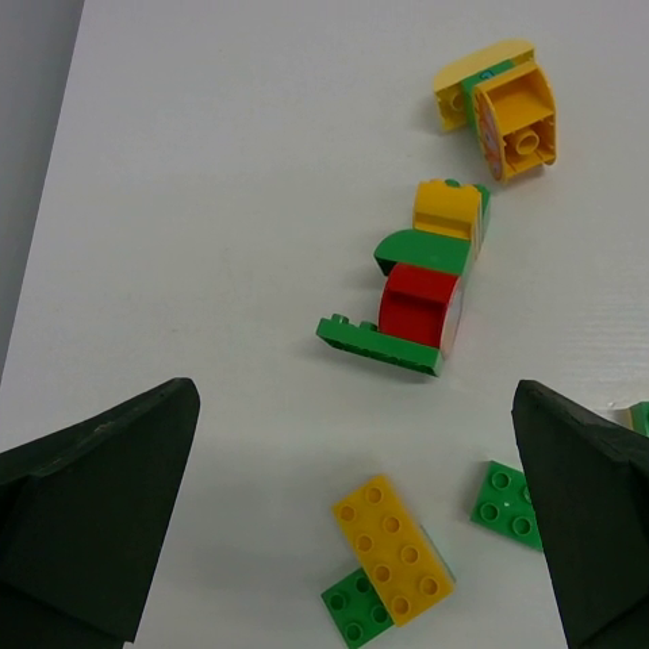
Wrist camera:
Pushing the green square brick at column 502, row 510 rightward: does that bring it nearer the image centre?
No
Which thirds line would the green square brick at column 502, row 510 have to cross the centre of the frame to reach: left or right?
Left
